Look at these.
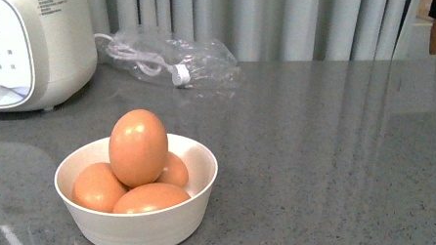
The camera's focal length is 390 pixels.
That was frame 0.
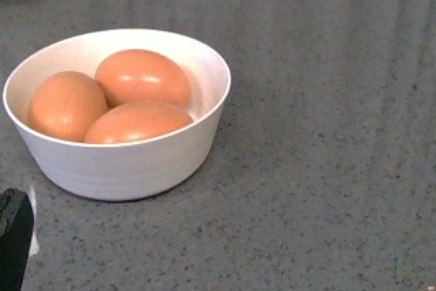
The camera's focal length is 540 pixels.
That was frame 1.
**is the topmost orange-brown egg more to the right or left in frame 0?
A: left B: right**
A

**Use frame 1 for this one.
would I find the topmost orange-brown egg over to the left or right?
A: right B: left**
B

